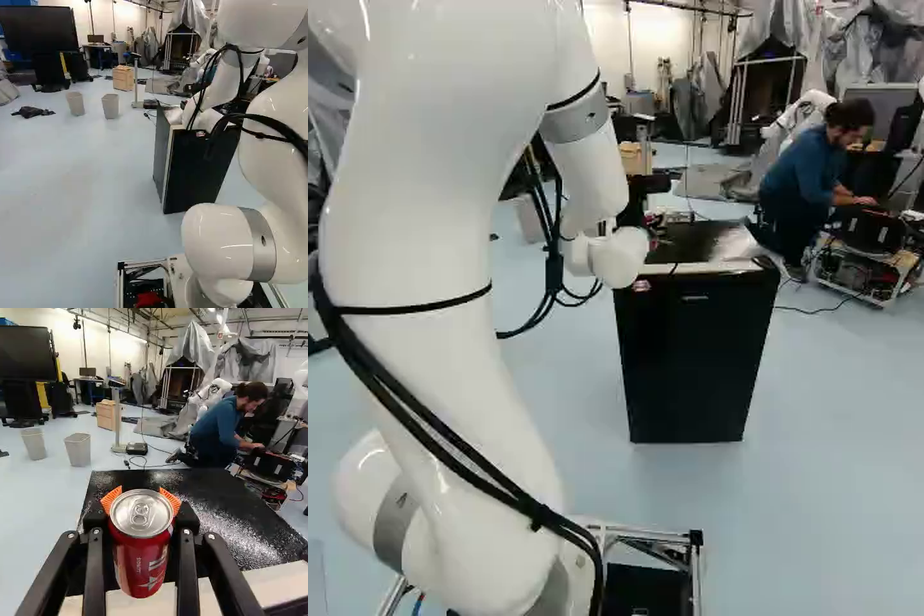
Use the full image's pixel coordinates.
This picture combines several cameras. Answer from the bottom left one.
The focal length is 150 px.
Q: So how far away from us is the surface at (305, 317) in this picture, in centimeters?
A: It's roughly 491.5 centimeters from the lens.
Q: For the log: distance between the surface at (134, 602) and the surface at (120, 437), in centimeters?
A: roughly 312.8 centimeters
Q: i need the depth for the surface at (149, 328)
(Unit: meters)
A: That's 6.694 meters.
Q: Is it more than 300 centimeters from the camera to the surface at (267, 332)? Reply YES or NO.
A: YES
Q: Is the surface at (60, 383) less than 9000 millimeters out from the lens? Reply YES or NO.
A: YES
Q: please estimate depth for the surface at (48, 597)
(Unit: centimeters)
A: 7.5 centimeters from the camera.
